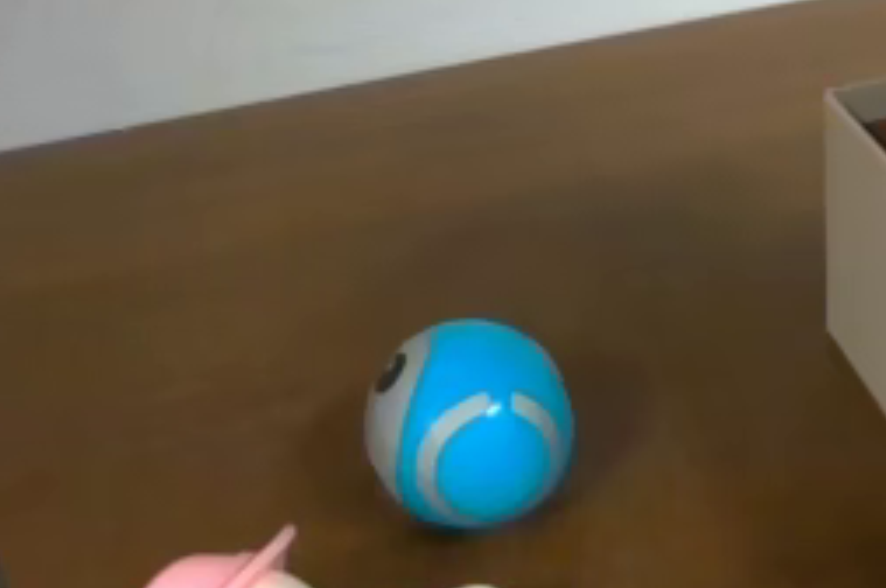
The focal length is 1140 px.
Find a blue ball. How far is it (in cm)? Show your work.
Position in the image: (467, 397)
Edges: (369, 425), (572, 425)
Size in the image = 572 − 369 = 203 px
Physical size ≈ 5.6 cm
Distance = focal length × physical size ÷ size in the image = 1140 × 5.6 ÷ 203 = 31.4 cm
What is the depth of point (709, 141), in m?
0.524
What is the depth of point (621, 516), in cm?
33.3
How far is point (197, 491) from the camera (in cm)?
36.5
